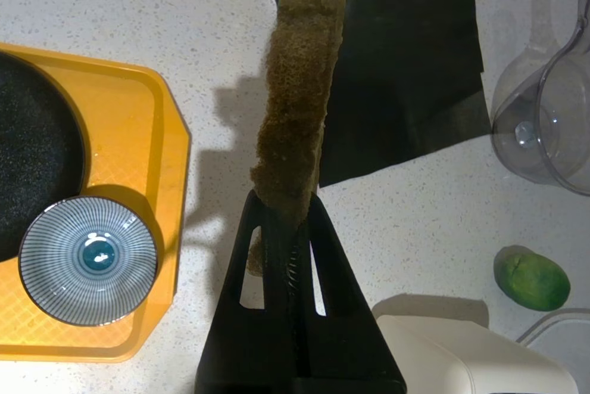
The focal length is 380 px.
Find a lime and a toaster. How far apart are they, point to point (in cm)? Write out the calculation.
Lime: at (531, 279), depth ≈ 43.9 cm
Toaster: at (475, 363), depth ≈ 30.9 cm
Gap across the image ≈ 15.1 cm
Depth gap = 43.9 − 30.9 = 13.0 cm
Straight-line distance = √(gap across the image² + depth gap²) = √(15.1² + 13.0²) = 19.9 cm
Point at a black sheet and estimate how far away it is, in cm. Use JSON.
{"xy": [397, 83], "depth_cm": 45.4}
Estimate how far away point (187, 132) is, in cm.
41.0
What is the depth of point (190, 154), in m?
0.411
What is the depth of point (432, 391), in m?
0.330
